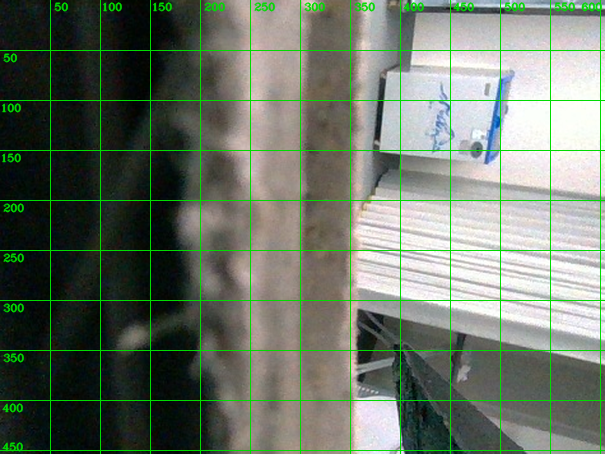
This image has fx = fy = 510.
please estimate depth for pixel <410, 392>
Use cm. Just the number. 8.9
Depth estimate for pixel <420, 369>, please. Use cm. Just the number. 8.9
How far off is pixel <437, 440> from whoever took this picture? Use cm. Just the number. 7.8
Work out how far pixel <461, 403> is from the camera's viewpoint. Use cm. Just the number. 8.1
